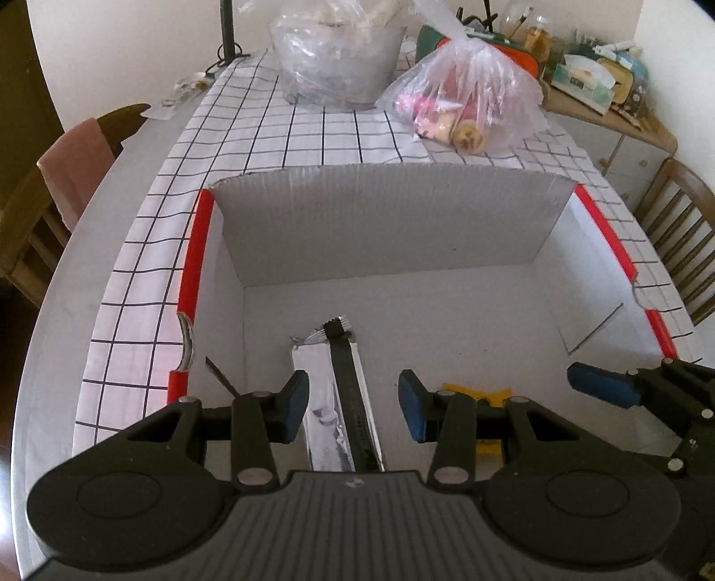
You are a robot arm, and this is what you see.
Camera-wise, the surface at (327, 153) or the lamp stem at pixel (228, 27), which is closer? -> The surface at (327, 153).
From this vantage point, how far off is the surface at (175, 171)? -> 357 mm.
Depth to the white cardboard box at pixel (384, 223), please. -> 230 mm.
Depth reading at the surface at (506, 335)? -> 253 mm.
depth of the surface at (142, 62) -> 570 mm.
